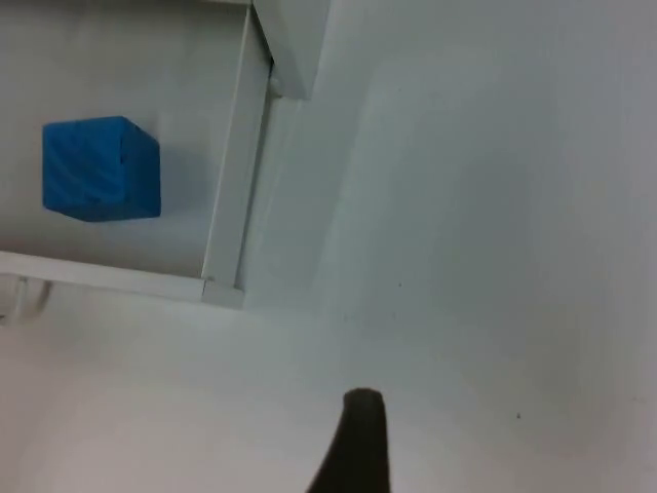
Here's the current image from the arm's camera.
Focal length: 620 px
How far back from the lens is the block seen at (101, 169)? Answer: Somewhere near 36.2 cm.
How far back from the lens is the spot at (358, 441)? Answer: Somewhere near 9.5 cm.
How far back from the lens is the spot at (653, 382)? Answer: Somewhere near 35.3 cm.
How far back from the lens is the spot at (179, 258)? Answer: Somewhere near 40.7 cm.
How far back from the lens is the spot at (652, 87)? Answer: Somewhere near 40.1 cm.
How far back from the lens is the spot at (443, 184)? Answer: Somewhere near 39.9 cm.
